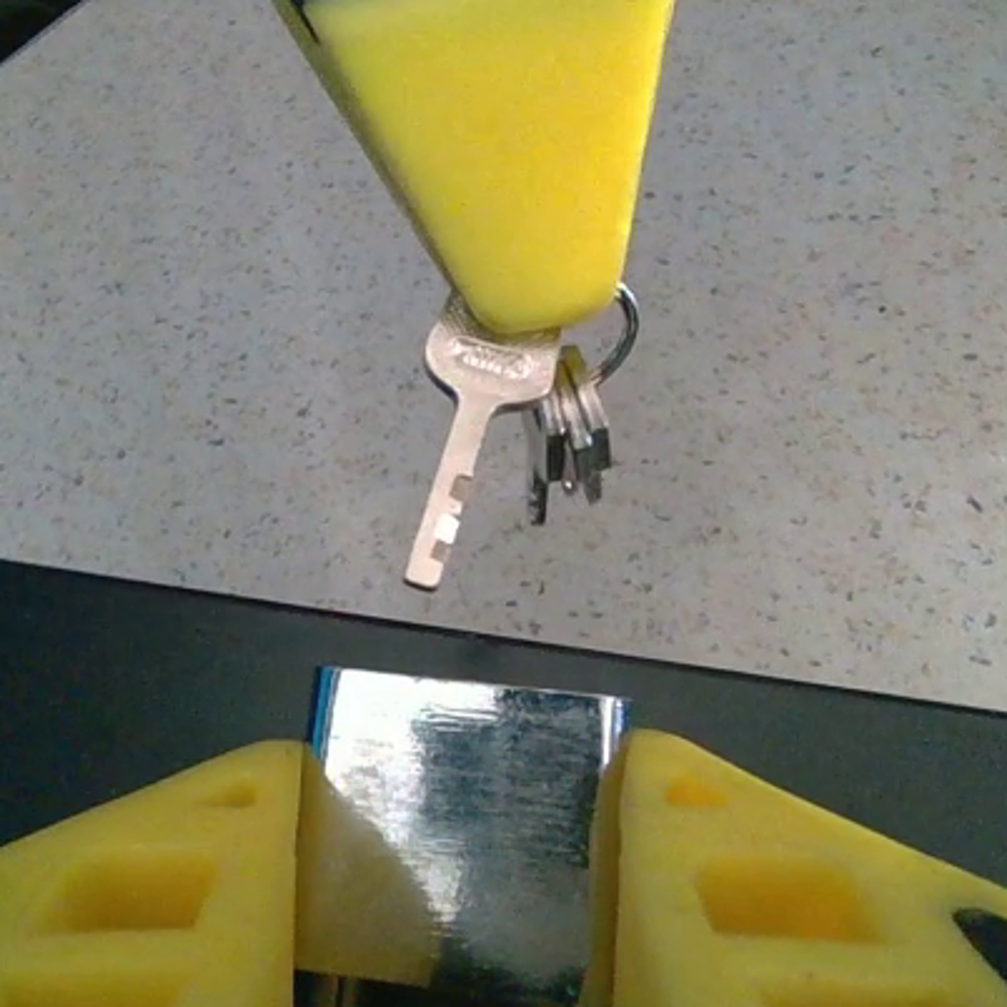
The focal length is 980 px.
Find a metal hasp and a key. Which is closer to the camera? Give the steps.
Metal hasp: pixel (449, 810), depth ≈ 8.4 cm
Key: pixel (487, 371), depth ≈ 10.5 cm
Compare the depths: 8.4 < 10.5
Answer: metal hasp
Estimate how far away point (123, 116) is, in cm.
42.2
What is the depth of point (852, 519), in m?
0.283
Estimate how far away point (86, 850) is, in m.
0.070
